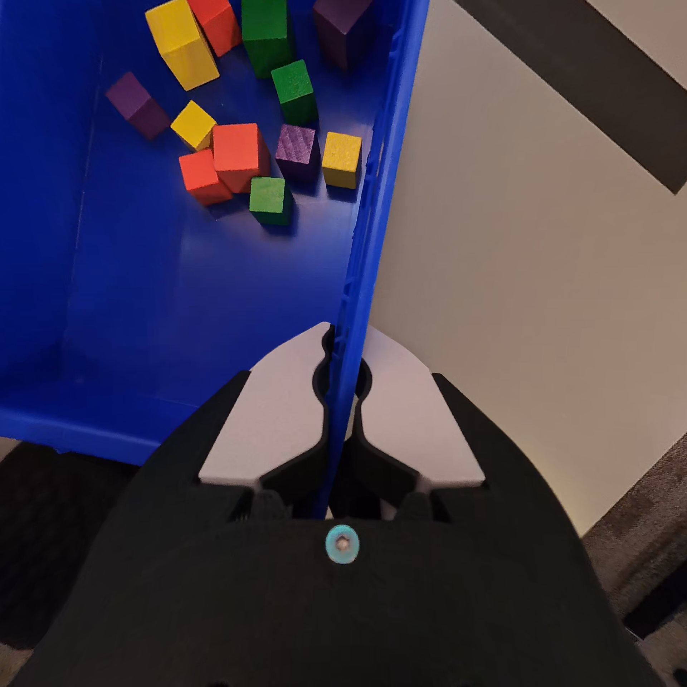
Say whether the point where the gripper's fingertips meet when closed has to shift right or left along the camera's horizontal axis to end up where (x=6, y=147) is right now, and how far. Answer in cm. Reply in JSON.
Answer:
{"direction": "left", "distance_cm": 17.5}

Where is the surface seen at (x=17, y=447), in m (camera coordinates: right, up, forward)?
(-0.243, -0.078, 0.215)

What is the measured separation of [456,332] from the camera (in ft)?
0.66

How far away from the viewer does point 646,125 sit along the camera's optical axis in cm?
18.3

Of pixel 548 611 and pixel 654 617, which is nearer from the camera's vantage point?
pixel 548 611

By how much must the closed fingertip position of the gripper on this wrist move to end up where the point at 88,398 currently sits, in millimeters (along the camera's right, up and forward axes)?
(-158, -42, 35)

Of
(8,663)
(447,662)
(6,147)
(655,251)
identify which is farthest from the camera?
(8,663)

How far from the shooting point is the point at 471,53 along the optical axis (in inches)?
7.20

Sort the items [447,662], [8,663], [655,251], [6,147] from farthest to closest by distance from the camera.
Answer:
[8,663], [655,251], [6,147], [447,662]

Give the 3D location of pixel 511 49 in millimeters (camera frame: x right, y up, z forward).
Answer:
(106, 185, 182)

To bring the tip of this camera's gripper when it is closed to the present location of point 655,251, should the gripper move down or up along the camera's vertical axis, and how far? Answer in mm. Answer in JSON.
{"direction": "up", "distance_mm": 53}

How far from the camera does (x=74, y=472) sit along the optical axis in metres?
0.21

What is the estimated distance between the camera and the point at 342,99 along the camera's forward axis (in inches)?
7.03

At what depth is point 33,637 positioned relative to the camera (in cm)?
21.7

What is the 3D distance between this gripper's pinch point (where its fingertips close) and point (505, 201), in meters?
0.15

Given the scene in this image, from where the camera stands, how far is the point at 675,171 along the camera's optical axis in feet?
0.61

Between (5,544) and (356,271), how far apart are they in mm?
326

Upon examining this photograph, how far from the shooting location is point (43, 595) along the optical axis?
0.704ft

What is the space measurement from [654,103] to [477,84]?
11.1 centimetres

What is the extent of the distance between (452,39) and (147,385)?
0.982ft

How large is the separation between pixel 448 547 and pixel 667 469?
141.7 centimetres

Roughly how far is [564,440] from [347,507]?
161 millimetres

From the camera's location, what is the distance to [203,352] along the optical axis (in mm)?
192

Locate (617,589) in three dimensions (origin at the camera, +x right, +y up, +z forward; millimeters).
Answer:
(955, -859, 1006)

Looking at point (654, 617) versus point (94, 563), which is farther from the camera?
point (654, 617)

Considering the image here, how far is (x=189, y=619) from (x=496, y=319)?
211 mm
